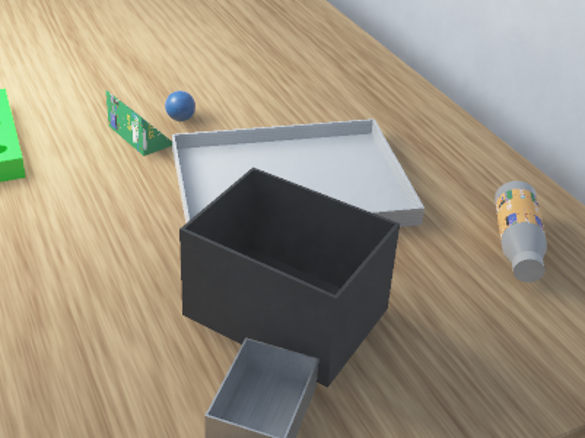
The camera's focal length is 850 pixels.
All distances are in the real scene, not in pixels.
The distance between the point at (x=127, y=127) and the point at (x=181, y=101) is 8.0 cm.
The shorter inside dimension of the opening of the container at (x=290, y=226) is 11.3 cm.
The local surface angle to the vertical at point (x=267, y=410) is 90°.
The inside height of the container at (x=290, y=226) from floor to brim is 10.1 cm.
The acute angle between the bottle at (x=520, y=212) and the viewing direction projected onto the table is 4°.
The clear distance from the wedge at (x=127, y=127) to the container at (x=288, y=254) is 21.8 cm.
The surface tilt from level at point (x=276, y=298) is 90°.
